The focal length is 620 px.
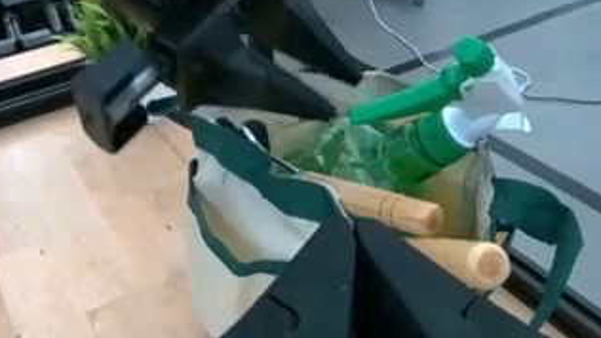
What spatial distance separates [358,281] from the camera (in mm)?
87

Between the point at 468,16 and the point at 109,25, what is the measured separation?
2.666 m

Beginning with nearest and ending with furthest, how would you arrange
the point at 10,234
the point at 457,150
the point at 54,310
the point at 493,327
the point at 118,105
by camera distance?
1. the point at 493,327
2. the point at 118,105
3. the point at 457,150
4. the point at 54,310
5. the point at 10,234

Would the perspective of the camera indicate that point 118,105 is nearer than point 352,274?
No

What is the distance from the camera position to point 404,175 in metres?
0.341

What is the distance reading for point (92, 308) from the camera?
44.5 cm

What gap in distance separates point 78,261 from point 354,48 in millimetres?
2400

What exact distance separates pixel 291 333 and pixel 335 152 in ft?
0.958

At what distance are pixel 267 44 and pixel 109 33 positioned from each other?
0.291m

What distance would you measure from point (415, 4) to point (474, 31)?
16.64 inches

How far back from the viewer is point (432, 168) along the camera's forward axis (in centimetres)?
33.0

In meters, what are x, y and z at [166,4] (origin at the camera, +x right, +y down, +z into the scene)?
(-0.067, -0.082, 0.298)

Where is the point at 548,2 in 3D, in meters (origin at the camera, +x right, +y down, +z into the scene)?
(1.229, -0.827, 3.024)

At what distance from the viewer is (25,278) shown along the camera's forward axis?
1.551 feet

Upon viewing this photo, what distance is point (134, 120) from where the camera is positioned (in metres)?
0.314

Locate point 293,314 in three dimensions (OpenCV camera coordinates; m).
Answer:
(-0.001, 0.016, 0.070)

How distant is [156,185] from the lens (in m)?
0.560

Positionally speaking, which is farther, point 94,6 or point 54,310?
point 94,6

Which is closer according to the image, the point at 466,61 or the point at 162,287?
the point at 466,61

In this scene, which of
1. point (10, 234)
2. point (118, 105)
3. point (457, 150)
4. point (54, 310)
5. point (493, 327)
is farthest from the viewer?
point (10, 234)

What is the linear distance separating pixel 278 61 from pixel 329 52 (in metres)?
0.032

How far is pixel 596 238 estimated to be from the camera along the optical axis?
168.3 cm

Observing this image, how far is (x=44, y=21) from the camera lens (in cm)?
223.3
